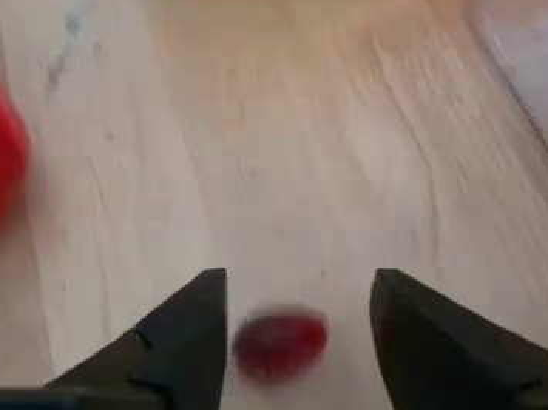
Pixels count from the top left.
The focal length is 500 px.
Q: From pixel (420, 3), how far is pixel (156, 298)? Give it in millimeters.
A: 129 mm
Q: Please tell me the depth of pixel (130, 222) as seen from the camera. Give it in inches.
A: 5.2 in
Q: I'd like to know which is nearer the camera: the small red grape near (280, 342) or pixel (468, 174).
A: the small red grape near (280, 342)
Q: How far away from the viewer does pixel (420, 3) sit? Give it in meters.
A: 0.169 m
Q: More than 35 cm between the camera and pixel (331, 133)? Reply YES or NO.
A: NO
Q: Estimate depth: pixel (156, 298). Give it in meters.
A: 0.124 m
